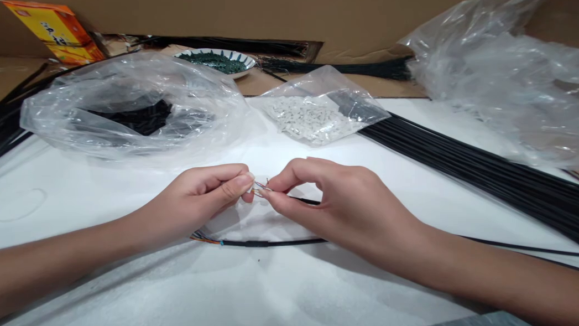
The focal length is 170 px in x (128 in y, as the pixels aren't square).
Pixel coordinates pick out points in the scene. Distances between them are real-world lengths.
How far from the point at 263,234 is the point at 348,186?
0.12 m

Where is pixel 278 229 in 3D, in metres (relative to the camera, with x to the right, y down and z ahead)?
(-0.012, 0.088, 0.175)

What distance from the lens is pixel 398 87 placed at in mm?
447

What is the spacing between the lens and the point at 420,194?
0.800 feet

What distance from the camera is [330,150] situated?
267 mm

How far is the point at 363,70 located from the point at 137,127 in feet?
1.73

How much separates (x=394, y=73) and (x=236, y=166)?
52.4 cm

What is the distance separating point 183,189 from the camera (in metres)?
0.12

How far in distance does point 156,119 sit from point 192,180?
20.1 centimetres

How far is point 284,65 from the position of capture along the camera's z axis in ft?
1.32

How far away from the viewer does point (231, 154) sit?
228 millimetres

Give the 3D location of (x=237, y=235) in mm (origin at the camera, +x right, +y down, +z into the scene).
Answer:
(-51, 92, 164)

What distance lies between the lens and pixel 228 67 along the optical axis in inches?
14.64

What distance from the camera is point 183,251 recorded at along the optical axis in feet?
0.47

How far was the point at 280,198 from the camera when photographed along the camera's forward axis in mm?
133

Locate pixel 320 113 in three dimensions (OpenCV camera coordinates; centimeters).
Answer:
(4.8, -10.6, 28.9)
